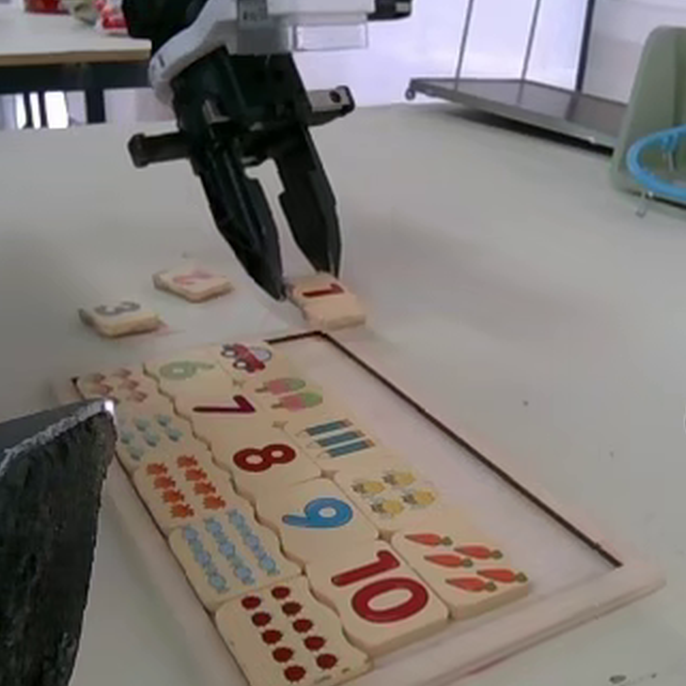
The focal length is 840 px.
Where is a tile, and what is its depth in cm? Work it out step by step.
Location: (283, 633)
Edge pixels: (239, 666), (337, 617)
Span in pixels = sqrt((337 - 239)^2 + (666 - 617)^2) = 110 px
Real span: about 2.8 cm
Depth = focal length * real span / span in pixels = 840 * 2.8 / 110 = 21.4 cm
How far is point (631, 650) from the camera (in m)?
0.21
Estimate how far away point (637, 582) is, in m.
0.24
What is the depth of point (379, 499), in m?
0.27
